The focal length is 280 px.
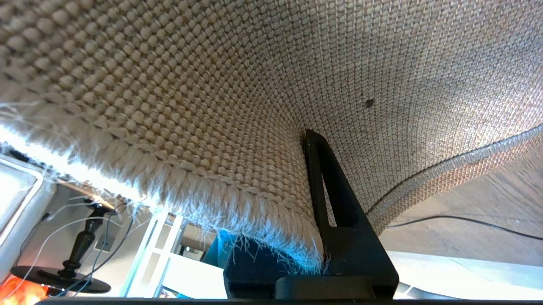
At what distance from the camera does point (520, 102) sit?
0.449ft

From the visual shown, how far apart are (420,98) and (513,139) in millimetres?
72

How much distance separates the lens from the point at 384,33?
104mm

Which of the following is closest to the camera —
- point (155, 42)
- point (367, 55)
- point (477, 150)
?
point (155, 42)

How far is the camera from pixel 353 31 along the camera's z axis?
0.335 feet

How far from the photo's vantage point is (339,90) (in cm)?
11.7

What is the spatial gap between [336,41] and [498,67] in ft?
0.261

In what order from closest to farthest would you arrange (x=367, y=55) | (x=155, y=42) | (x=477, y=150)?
(x=155, y=42) < (x=367, y=55) < (x=477, y=150)

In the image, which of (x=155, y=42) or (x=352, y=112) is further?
(x=352, y=112)

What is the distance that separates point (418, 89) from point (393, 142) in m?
0.030

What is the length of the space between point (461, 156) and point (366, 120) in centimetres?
7.1

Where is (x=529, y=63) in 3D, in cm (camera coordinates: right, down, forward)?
(11.6, -4.1, 12.3)

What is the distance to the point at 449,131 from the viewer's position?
144 millimetres

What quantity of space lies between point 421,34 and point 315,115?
5.1cm

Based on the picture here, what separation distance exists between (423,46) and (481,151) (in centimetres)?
8.5

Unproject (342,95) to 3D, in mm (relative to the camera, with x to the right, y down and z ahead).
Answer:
(31, -26, 119)

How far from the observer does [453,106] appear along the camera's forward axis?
0.439ft

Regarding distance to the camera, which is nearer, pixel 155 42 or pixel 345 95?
pixel 155 42

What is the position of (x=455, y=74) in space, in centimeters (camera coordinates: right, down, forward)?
(8.2, -3.6, 12.2)

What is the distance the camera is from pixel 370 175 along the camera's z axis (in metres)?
0.149

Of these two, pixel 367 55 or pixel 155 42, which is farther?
pixel 367 55

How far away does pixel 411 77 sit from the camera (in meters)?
0.119

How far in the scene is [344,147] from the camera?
0.442 feet
